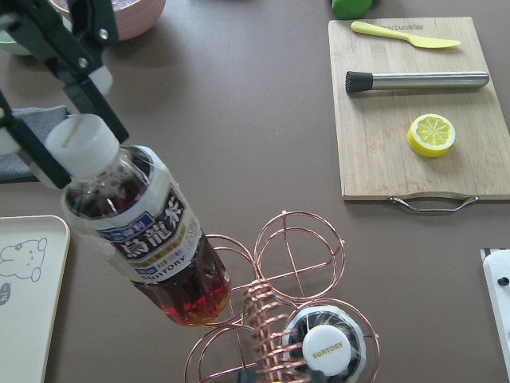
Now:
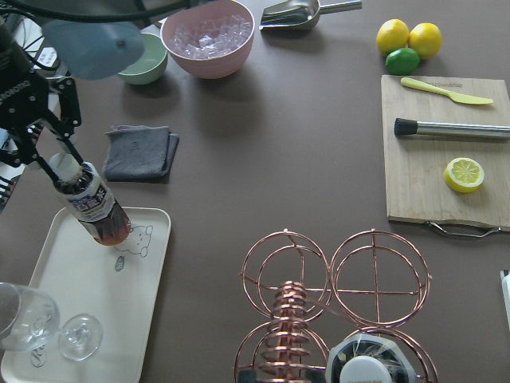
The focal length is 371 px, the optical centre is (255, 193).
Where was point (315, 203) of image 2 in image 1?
[253, 187]
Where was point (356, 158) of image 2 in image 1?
[302, 126]
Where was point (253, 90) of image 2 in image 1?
[173, 51]
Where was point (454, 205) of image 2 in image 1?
[422, 174]
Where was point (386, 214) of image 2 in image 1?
[340, 193]
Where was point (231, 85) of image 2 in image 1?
[145, 47]
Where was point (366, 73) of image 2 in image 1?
[309, 19]
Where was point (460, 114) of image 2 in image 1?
[422, 61]
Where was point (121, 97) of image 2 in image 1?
[7, 73]
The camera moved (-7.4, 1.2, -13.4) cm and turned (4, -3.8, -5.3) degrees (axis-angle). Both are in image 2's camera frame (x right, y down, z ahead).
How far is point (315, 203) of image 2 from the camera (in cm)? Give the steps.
Same point in image 1: (253, 187)
Lens distortion: small
Without the rotation = (253, 187) rotated by (-4, 3.8, 5.3) degrees = (277, 214)
Parallax in x = 277 - 315 = -38 px
Pixels from centre = 277 - 255 = 22 px
Depth = (focal length · move right - pixels from centre · move ahead) / parallax = (371 · (-7.4) - 22 · (-13.4)) / (-38) = (-2745.4 - (-294.8)) / (-38) = -2450.6 / (-38) = 64.5 cm
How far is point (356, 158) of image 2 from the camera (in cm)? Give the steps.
Same point in image 1: (302, 126)
Lens distortion: small
Without the rotation = (302, 126) rotated by (-4, 3.8, 5.3) degrees = (331, 158)
Parallax in x = 331 - 356 = -25 px
Pixels from centre = 331 - 255 = 76 px
Depth = (focal length · move right - pixels from centre · move ahead) / parallax = (371 · (-7.4) - 76 · (-13.4)) / (-25) = (-2745.4 - (-1018.4)) / (-25) = -1727 / (-25) = 69.1 cm
